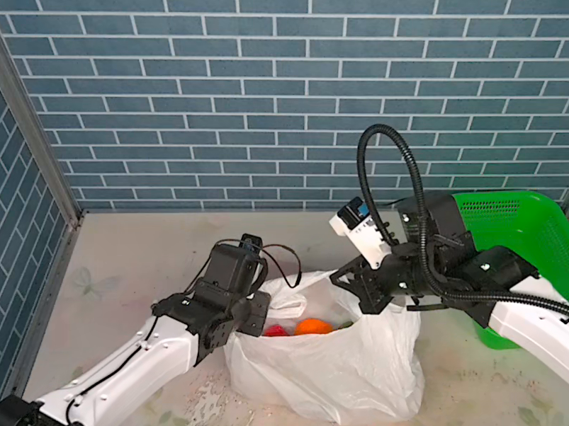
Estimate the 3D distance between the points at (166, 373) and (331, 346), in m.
0.319
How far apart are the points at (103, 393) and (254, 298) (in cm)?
32.8
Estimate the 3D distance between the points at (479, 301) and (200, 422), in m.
0.564
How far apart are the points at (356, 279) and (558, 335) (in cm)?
25.2
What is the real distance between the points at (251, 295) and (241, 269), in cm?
12.0
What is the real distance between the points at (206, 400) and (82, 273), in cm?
42.2
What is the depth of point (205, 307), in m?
0.632
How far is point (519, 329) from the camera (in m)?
0.537
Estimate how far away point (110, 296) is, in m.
1.086
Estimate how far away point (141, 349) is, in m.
0.547
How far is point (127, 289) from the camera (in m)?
1.089
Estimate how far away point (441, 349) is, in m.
0.996
